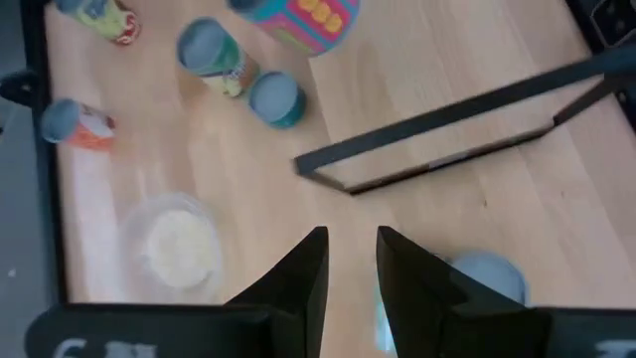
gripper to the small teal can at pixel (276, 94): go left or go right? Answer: left
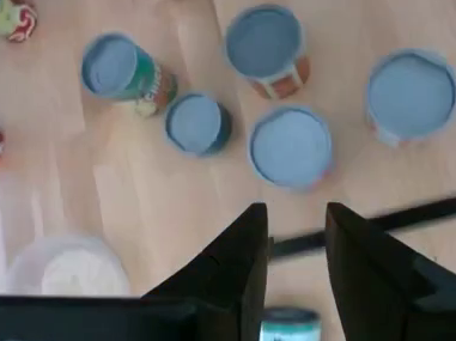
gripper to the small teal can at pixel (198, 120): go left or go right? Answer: left
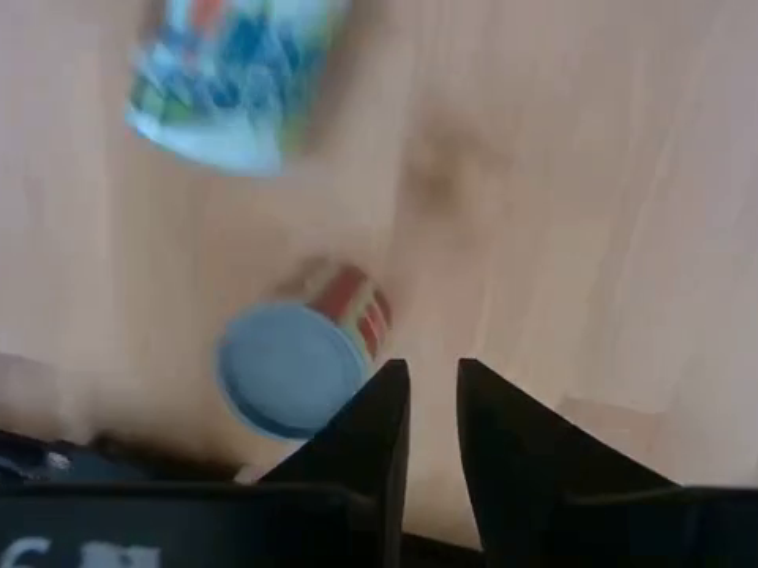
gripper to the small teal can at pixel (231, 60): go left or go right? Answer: left
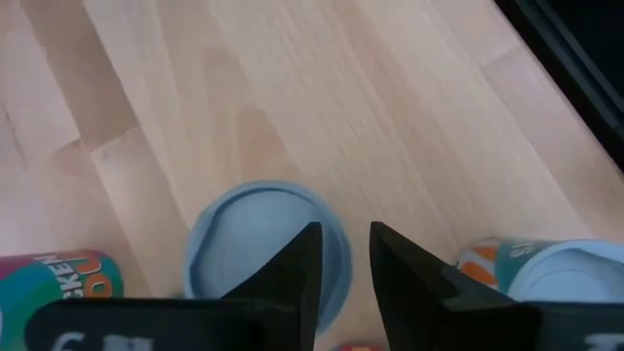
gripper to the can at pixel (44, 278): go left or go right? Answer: left
